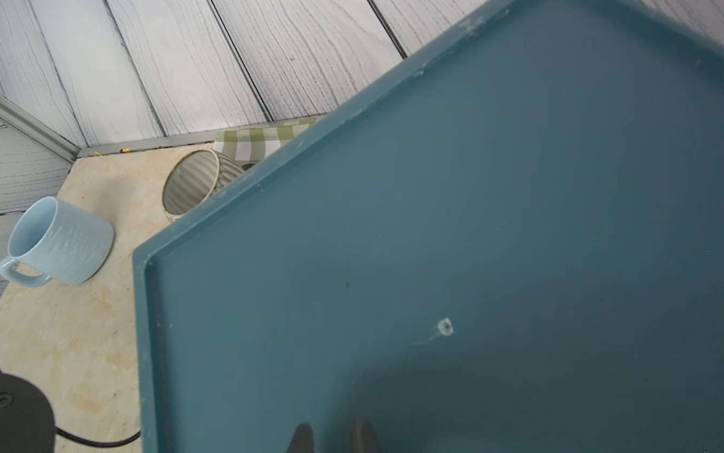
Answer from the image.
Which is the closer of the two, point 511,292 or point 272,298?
I'd say point 511,292.

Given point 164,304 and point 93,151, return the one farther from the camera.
Point 93,151 is the farther one.

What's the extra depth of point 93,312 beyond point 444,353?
35.5 cm farther.

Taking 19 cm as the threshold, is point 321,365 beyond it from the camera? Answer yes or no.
no

